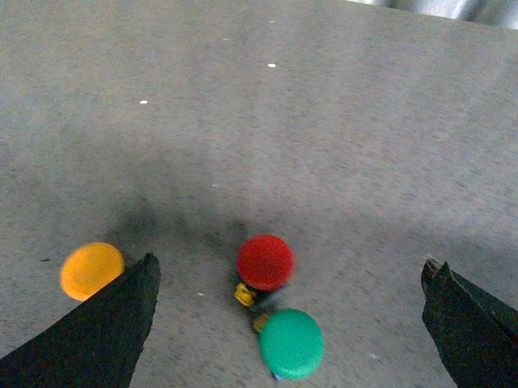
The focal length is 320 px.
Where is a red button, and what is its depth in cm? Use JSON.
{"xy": [265, 263], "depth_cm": 20.5}
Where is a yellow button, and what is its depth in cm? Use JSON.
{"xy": [95, 263], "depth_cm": 21.4}
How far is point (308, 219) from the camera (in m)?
0.297
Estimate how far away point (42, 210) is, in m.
0.293
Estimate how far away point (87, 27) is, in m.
0.444
